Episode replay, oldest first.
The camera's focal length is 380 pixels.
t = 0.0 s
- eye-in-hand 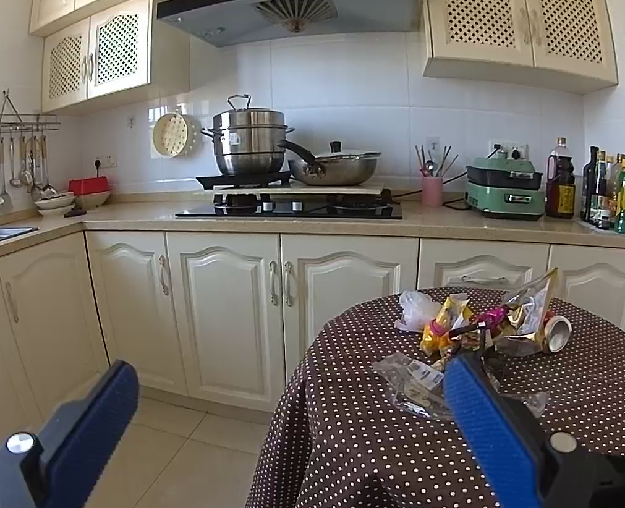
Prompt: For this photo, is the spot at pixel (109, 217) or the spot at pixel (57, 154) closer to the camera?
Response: The spot at pixel (109, 217).

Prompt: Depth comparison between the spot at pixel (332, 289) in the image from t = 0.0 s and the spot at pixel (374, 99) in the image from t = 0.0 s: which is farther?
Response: The spot at pixel (374, 99) in the image from t = 0.0 s.

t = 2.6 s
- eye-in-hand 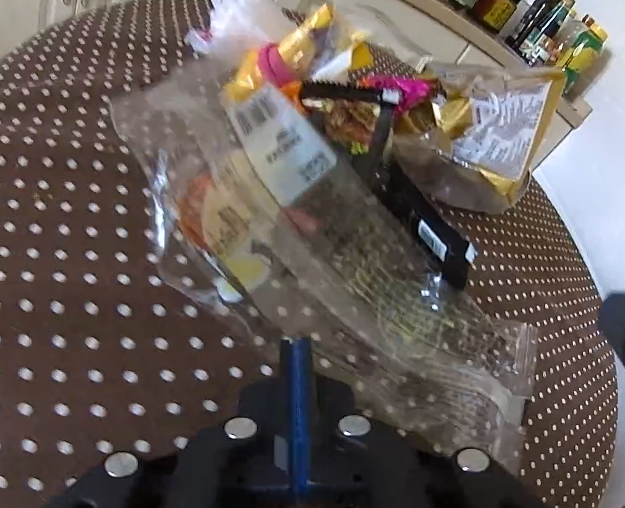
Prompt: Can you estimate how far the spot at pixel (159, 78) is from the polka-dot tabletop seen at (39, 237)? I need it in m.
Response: 0.13 meters.

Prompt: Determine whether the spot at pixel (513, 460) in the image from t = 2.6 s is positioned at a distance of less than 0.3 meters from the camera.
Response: Yes.

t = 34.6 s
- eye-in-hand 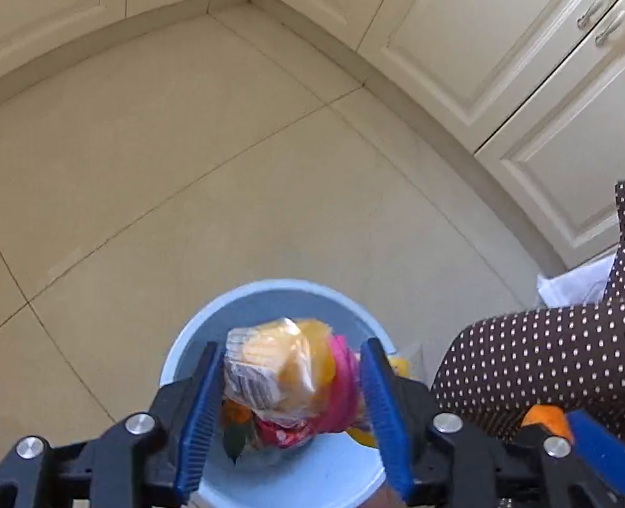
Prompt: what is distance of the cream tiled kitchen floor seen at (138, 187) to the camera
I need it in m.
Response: 0.65 meters.

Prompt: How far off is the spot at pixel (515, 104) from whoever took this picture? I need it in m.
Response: 0.72 meters.

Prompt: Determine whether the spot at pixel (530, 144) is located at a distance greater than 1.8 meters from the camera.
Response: No.

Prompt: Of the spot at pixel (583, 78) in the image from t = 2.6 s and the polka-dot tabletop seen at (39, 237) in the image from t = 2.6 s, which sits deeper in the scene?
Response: The spot at pixel (583, 78) in the image from t = 2.6 s.

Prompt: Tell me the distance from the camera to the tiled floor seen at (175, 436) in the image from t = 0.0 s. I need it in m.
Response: 1.26 meters.

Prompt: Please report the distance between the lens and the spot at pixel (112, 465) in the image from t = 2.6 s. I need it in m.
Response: 0.06 meters.

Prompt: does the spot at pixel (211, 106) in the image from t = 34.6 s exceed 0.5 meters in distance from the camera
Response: Yes.

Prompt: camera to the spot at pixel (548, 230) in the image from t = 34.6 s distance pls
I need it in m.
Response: 0.84 meters.

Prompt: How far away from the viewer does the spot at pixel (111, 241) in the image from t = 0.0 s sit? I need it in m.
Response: 1.28 meters.

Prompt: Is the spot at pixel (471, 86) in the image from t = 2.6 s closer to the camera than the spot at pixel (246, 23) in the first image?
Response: Yes.

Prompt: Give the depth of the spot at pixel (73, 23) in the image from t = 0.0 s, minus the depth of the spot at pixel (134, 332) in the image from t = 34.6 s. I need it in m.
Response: 0.80 meters.

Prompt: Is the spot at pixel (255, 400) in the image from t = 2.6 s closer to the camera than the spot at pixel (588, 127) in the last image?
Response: Yes.

